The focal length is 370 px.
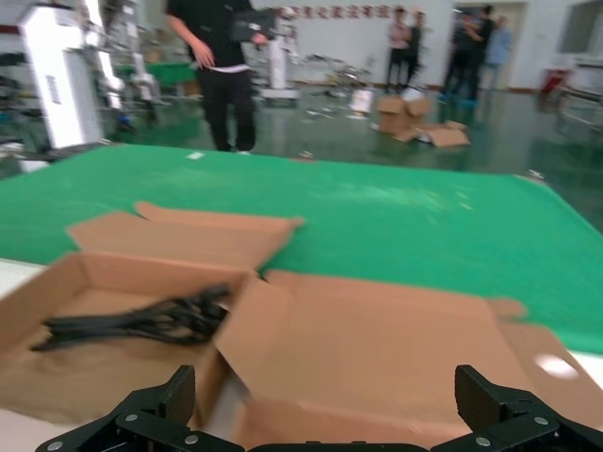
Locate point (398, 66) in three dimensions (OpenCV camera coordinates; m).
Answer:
(1.431, -2.446, 5.549)

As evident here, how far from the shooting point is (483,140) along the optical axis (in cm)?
381.1

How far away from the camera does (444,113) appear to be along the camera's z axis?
4.991m

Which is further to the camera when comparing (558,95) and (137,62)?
(558,95)

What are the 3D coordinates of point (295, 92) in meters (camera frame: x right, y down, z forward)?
(-0.127, -2.150, 5.851)

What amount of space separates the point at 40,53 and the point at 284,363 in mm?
3644

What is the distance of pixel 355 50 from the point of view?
579.0cm

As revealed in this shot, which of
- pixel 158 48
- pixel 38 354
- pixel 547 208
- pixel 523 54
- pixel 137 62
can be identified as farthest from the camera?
pixel 523 54

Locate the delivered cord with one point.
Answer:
(141,320)

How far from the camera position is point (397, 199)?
29.32 inches

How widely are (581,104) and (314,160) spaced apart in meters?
4.999

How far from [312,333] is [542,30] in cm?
670.8

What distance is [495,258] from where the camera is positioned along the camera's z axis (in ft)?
1.785

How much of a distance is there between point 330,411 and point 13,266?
1.695ft

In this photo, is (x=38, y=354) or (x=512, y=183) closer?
(x=38, y=354)

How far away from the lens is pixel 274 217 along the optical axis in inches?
26.47

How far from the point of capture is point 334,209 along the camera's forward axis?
27.49 inches

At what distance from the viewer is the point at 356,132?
417.6 centimetres
